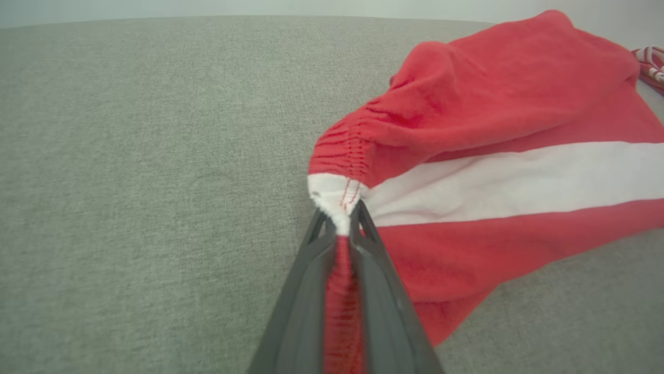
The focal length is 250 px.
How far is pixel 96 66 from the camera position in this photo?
0.182 metres

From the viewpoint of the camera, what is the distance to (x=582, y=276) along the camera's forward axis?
0.141m

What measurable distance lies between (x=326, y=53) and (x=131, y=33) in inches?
6.94

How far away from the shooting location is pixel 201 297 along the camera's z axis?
0.108m

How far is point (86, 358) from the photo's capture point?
92 millimetres

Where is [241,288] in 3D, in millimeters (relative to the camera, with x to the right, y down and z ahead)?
(-41, 40, 112)

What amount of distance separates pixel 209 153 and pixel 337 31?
0.664 ft

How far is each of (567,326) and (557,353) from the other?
1.7cm

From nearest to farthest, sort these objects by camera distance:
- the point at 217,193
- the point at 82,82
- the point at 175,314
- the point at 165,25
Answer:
the point at 175,314
the point at 217,193
the point at 82,82
the point at 165,25

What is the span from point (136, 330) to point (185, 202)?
2.33 inches

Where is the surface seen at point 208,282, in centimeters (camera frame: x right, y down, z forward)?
(-5.5, 3.8, 11.1)

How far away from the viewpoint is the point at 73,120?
0.148m

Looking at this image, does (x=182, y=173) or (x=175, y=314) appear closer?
(x=175, y=314)

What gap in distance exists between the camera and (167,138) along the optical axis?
0.147m

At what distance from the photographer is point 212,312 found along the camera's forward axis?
4.18 inches

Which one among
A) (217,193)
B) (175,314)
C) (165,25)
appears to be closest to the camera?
(175,314)

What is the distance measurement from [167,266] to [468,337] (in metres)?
0.143

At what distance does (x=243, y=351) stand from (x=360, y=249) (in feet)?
0.228

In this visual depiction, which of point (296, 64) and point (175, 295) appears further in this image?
point (296, 64)

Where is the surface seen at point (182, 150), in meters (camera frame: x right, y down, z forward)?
(-0.087, -0.027, 0.144)

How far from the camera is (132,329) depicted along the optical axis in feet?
0.326

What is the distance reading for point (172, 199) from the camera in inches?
5.03

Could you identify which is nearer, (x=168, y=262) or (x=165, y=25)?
(x=168, y=262)
